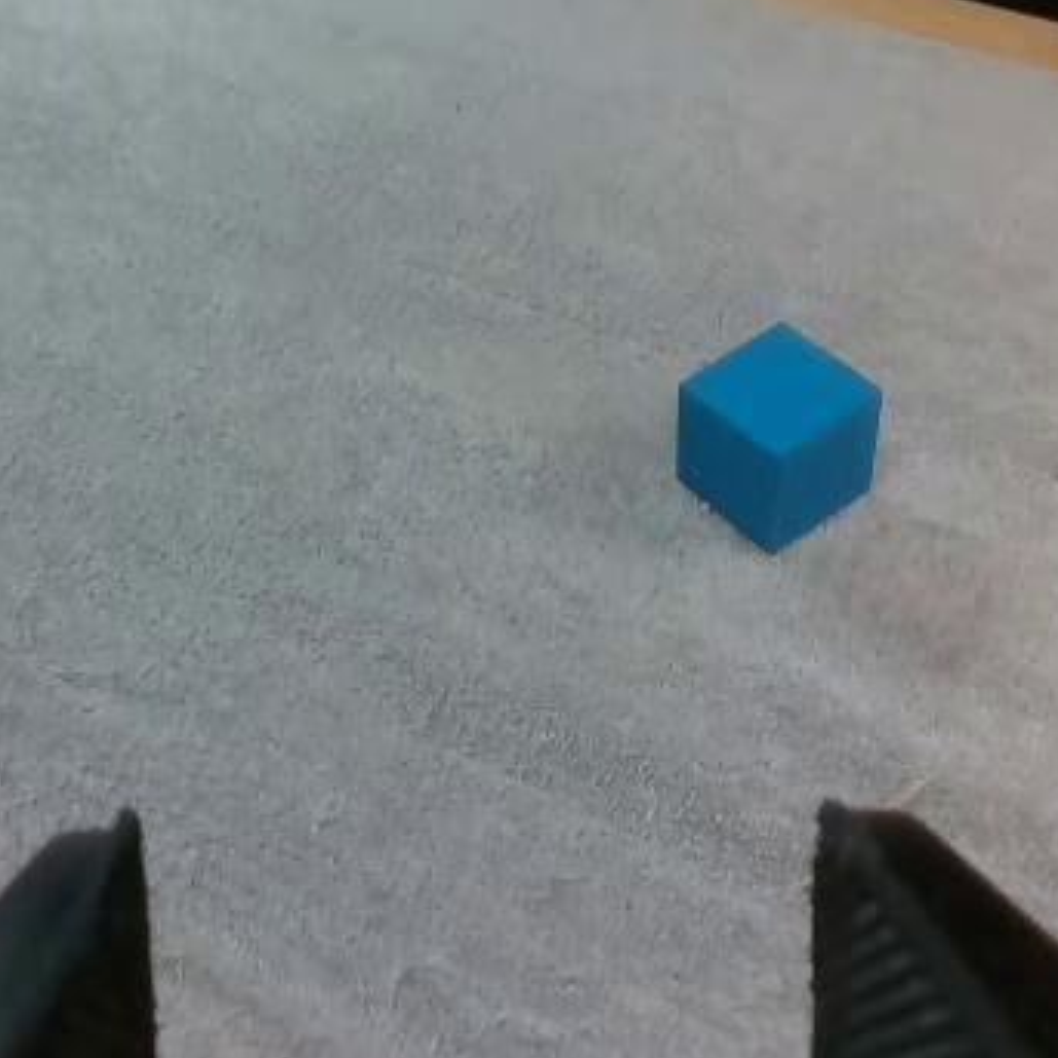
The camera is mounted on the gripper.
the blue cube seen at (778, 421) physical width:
6 cm
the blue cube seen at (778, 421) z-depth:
52 cm
